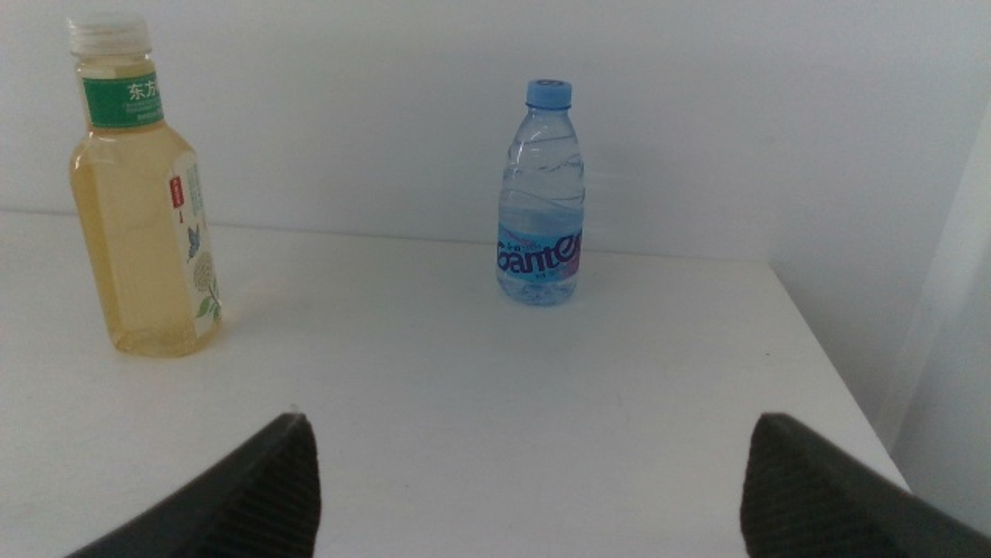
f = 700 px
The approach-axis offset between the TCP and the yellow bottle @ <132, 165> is 29.0 centimetres.
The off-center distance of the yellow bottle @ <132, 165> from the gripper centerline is 21.1 centimetres left.
